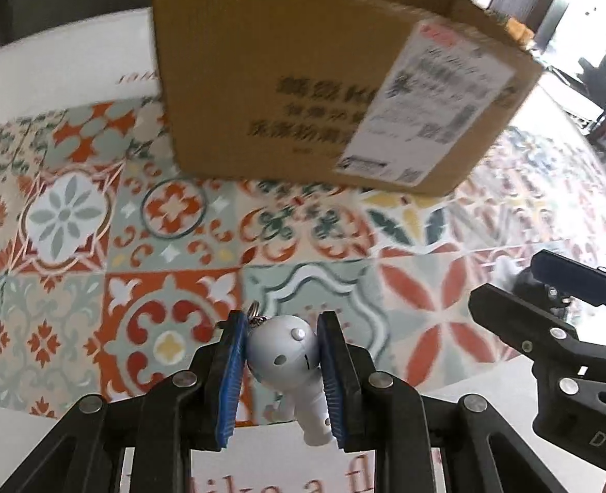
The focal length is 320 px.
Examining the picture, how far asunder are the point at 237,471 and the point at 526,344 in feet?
0.516

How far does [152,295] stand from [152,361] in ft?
0.139

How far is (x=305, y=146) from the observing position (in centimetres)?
20.6

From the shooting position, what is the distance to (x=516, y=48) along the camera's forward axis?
0.155 m

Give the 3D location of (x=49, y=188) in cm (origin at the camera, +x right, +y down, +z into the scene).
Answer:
(-21.0, -4.8, 19.9)

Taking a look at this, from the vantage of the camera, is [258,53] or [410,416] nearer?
[410,416]

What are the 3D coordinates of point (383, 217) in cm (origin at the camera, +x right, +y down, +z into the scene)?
(6.3, -2.2, 24.3)

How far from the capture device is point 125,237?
195 mm

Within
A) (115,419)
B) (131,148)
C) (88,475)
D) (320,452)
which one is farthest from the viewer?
(131,148)

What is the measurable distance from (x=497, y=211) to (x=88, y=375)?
1.207ft

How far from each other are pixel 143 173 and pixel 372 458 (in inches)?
10.20

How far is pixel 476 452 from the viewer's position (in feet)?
0.159

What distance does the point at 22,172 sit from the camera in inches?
7.92

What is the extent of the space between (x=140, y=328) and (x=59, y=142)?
20.5cm

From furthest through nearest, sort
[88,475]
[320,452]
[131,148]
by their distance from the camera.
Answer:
[131,148] > [320,452] > [88,475]

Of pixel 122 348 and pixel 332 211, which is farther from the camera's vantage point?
pixel 332 211

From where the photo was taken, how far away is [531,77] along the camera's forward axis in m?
0.141

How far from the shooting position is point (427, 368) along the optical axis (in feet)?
0.628

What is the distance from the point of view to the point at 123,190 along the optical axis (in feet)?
0.695

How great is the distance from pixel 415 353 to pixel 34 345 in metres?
0.256

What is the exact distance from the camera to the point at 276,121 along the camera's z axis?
18.5 centimetres

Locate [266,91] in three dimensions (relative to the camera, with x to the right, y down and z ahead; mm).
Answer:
(-20, -88, 164)
